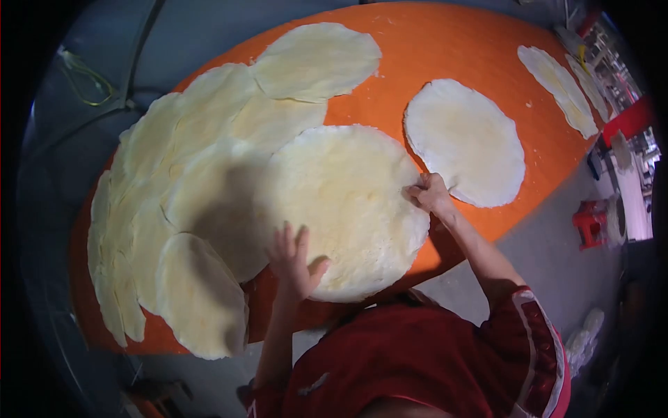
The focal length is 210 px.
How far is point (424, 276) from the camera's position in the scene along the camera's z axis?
43.3 centimetres

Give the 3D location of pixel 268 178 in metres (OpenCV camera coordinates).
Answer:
(-0.167, -0.069, 0.463)

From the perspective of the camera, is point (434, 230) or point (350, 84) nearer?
point (434, 230)

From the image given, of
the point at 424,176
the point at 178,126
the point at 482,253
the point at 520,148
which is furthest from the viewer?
the point at 178,126

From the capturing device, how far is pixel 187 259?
17.29 inches

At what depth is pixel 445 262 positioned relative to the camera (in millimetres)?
439

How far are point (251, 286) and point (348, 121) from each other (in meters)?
0.450

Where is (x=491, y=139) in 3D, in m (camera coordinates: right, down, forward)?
(0.384, -0.181, 0.432)

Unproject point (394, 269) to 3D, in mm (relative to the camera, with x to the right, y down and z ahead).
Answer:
(105, 121, 411)

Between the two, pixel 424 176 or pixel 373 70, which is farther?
pixel 373 70

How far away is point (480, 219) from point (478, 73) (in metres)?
0.520

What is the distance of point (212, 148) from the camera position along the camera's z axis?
484 mm

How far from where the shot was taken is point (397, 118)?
48.6 cm

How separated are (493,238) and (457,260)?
13.2cm

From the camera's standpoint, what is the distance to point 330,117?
1.597 ft

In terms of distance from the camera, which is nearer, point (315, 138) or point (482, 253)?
point (482, 253)

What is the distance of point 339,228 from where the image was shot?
17.65 inches

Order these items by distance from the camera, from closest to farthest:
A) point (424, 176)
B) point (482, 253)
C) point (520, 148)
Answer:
point (482, 253)
point (424, 176)
point (520, 148)

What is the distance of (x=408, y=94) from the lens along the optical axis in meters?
0.504

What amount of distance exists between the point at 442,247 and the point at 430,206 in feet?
0.447

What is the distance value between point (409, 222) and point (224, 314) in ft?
1.566

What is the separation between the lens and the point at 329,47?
510 millimetres

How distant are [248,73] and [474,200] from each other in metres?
0.727
